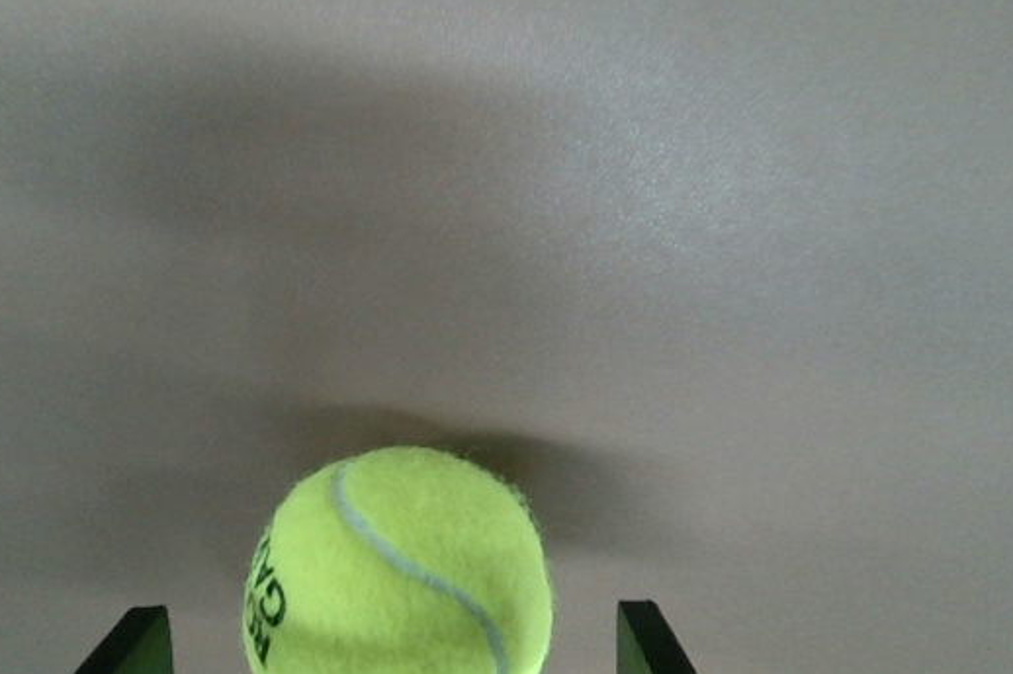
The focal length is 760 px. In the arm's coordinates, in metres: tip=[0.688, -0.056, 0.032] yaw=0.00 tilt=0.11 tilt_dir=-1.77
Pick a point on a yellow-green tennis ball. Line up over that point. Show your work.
Yellow-green tennis ball: pixel (397, 596)
Going straight down, the gripper lands at: (394, 616)
Offset right in the image ≈ 0.002 m
Offset up in the image ≈ 0.015 m
Image right, in the arm's axes = (cos(yaw), sin(yaw)) = (cos(0.00), sin(0.00)) = (1.000, 0.000)
Image up, in the arm's axes = (-sin(yaw), cos(yaw)) = (0.000, 1.000)
Move = offset right × image right + offset up × image up = 0.002 × (1.000, 0.000) + 0.015 × (0.000, 1.000) = (0.002, 0.015) m
New position = tip + move = (0.688, -0.056) + (0.002, 0.015) = (0.690, -0.041) m
Length of the move = √(0.002² + 0.015²) = 0.015 m
Lined up before moving (within 0.02 m)? 0.015 < 0.02, so yes
